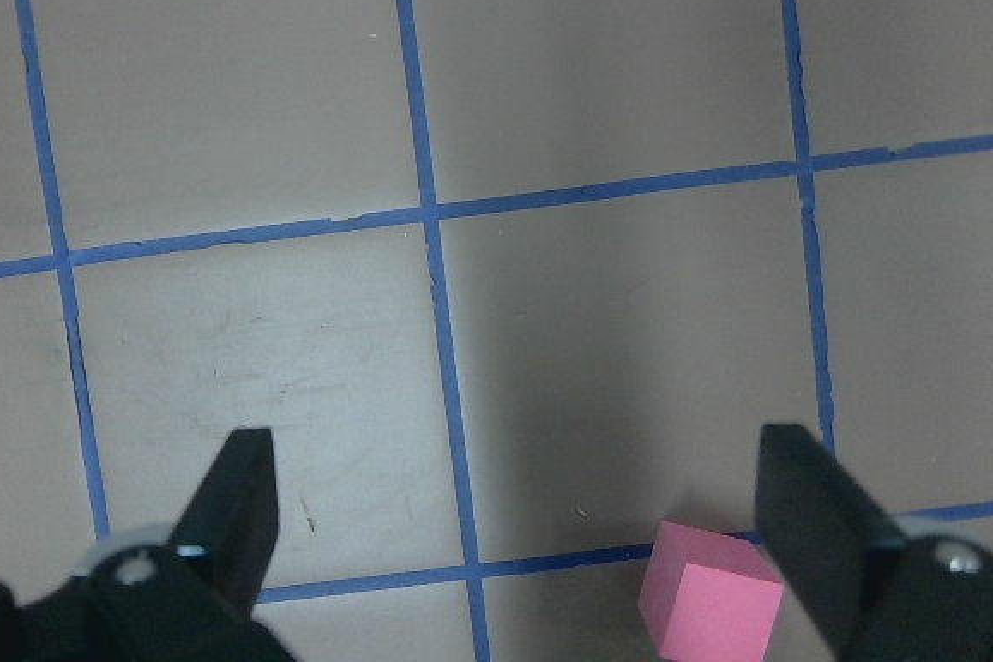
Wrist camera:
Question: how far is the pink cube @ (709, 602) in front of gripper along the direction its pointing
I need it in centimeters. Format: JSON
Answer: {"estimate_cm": 26.7}

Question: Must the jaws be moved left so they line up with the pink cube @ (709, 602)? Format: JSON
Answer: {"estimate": false}

